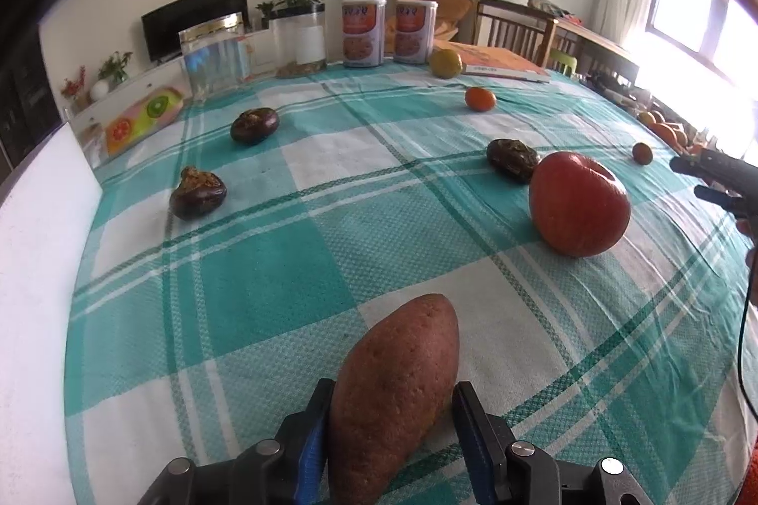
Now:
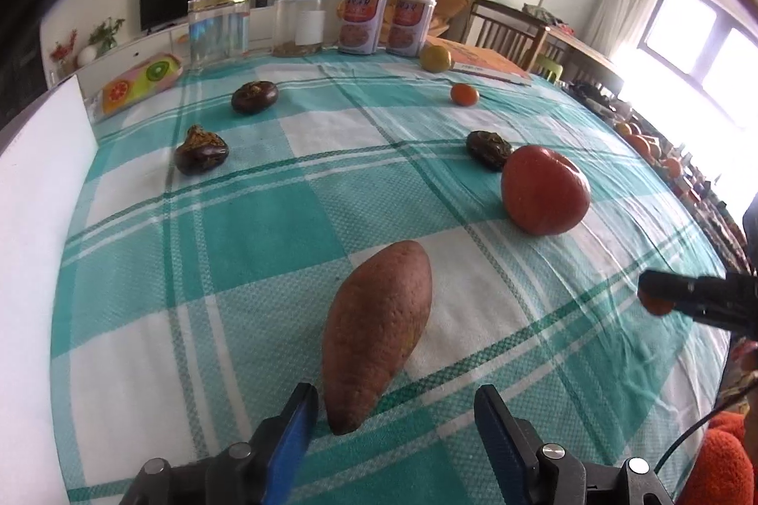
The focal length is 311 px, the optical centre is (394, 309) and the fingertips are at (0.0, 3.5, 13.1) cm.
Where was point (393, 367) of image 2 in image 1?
[409, 452]
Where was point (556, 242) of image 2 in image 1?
[595, 263]
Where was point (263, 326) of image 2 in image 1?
[266, 394]
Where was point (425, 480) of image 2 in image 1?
out of view
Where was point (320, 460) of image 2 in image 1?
out of view
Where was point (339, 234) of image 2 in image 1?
[347, 280]
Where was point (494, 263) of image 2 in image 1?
[527, 299]
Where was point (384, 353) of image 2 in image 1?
[399, 438]
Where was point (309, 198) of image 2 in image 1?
[313, 238]
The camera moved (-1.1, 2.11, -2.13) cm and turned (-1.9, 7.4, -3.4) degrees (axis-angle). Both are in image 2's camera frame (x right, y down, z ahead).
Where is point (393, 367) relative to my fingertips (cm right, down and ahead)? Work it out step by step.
In image 1: (409, 452)
Lens distortion: too large to triangulate
Depth ≈ 11.5 cm
Right of the camera = (x - centre x) × depth / focal length = (393 - 394) × 11.5 / 311 = 0.0 cm
Down from the camera = (y - centre y) × depth / focal length = (367 - 309) × 11.5 / 311 = 2.1 cm
Offset = (right, down, depth) - fingertips = (0.0, 2.1, 11.5) - (0.0, 3.5, 13.1) = (0.0, -1.4, -1.6) cm
Between the fingers? maybe
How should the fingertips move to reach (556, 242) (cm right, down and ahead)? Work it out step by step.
In image 1: (595, 263)
Lens distortion: too large to triangulate
Depth ≈ 21.1 cm
Right of the camera ≈ 12.4 cm
Down from the camera ≈ -5.1 cm
Offset = (right, down, depth) - fingertips = (12.4, -5.1, 21.1) - (0.0, 3.5, 13.1) = (12.4, -8.6, 8.0) cm
Between the fingers? no
